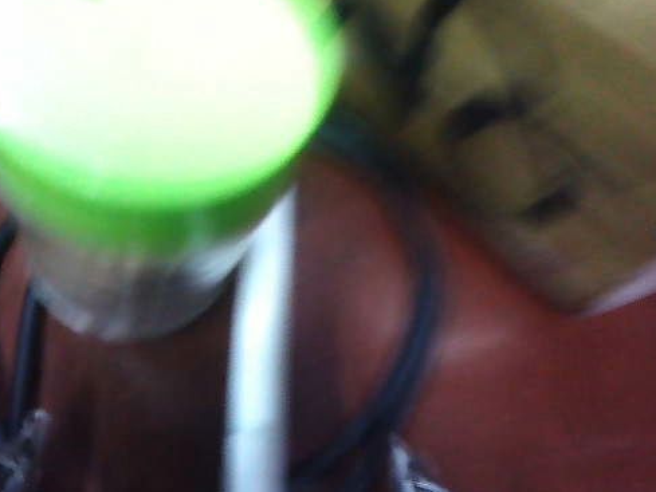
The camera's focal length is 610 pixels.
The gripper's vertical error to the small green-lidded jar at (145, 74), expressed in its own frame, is 0.058 meters up.
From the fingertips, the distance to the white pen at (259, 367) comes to 0.036 meters.
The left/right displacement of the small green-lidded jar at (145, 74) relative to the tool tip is 0.007 meters to the left.
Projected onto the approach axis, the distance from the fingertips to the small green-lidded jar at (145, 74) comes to 0.012 meters.
